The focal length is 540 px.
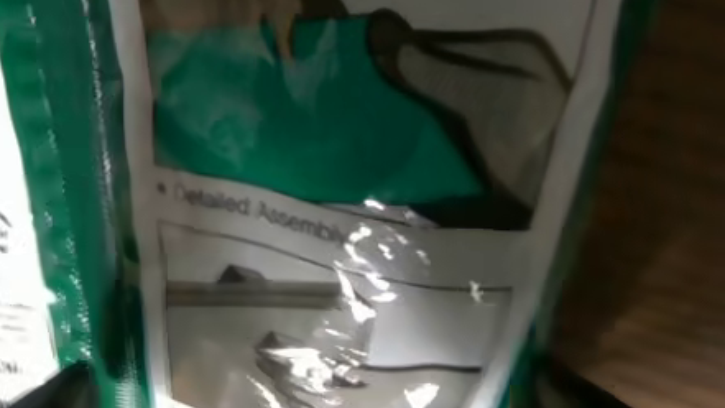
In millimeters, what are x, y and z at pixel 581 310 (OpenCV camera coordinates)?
(36, 18, 93)

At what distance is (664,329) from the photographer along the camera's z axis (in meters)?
0.093

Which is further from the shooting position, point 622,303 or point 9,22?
point 622,303

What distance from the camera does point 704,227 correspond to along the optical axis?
0.083m

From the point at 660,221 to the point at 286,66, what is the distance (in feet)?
0.193

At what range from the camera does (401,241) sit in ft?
0.235

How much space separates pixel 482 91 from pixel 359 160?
16 millimetres

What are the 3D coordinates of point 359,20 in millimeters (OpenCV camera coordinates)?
(-1, -21, 61)

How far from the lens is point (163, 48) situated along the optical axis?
64 millimetres

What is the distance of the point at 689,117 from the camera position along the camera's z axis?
75 millimetres

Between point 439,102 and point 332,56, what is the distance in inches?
0.54

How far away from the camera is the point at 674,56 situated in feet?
0.235

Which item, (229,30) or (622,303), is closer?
(229,30)

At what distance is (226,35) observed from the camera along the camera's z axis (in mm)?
62

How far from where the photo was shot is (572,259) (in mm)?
87

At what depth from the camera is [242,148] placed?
0.067 m

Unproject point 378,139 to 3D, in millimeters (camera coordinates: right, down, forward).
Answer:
(2, -8, 66)

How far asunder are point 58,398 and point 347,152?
56 mm

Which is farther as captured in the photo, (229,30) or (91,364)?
(91,364)

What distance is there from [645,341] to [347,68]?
7.0 cm

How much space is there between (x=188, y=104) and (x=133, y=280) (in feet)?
0.104
